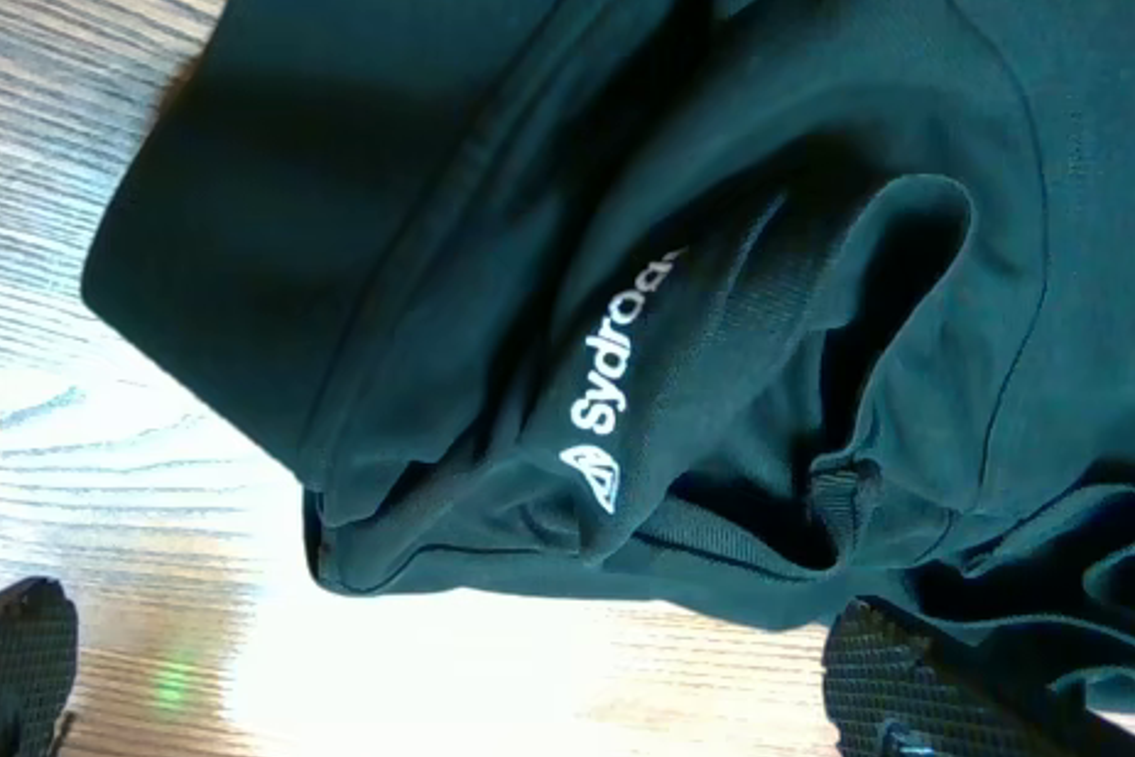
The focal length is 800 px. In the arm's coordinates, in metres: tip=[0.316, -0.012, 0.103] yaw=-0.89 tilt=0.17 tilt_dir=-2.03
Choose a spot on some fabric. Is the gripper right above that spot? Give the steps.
Fabric: at (668, 229)
Where the gripper would land: (425, 280)
Offset right in the image ≈ 0.045 m
Offset up in the image ≈ 0.015 m
Image right, in the arm's axes = (cos(yaw), sin(yaw)) = (cos(-0.89), sin(-0.89)) = (0.629, -0.777)
Image up, in the arm's axes = (-sin(yaw), cos(yaw)) = (0.777, 0.629)
Move = offset right · image right + offset up · image up = 0.045 · (0.629, -0.777) + 0.015 · (0.777, 0.629) = (0.040, -0.026) m
Goal = tip + move = (0.316, -0.012) + (0.040, -0.026) = (0.356, -0.038) m
Length of the move = √(0.040² + (-0.026)²) = 0.048 m
Lined up (within 0.02 m)? 0.048 ≥ 0.02, so no
